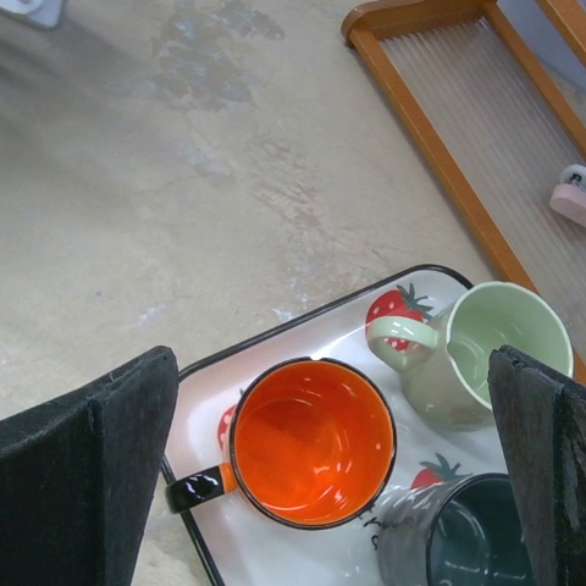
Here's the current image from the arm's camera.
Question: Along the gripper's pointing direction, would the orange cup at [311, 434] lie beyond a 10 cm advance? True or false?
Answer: False.

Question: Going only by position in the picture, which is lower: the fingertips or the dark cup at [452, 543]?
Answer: The dark cup at [452, 543].

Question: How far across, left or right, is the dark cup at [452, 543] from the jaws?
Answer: 7.8 cm to the right.

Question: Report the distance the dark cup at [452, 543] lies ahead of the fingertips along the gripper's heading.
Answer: 1.2 cm.

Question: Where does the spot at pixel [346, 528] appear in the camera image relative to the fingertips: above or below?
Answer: Below.

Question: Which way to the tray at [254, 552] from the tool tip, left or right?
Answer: Left.

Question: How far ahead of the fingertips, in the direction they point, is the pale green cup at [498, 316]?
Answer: 13.6 cm.

